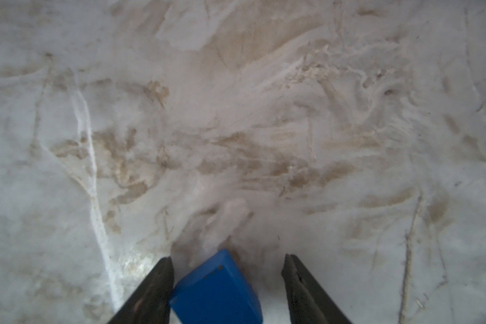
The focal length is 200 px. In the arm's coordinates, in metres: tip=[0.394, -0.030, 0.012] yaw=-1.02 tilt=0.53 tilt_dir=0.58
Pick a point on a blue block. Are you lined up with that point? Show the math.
Blue block: at (213, 297)
Going straight down, the gripper lands at: (228, 271)
Offset right in the picture ≈ -0.006 m
Offset up in the picture ≈ -0.004 m
Picture right, in the arm's axes = (cos(yaw), sin(yaw)) = (cos(-1.02), sin(-1.02)) = (0.523, -0.852)
Picture up, in the arm's axes = (-sin(yaw), cos(yaw)) = (0.852, 0.523)
Move = offset right * picture right + offset up * picture up = -0.006 * (0.523, -0.852) + (-0.004) * (0.852, 0.523) = (-0.007, 0.003) m
Goal = tip + move = (0.394, -0.030) + (-0.007, 0.003) = (0.387, -0.027) m
Distance to move = sqrt((-0.007)^2 + 0.003^2) = 0.008 m
Lined up (within 0.02 m)? 0.008 < 0.02, so yes
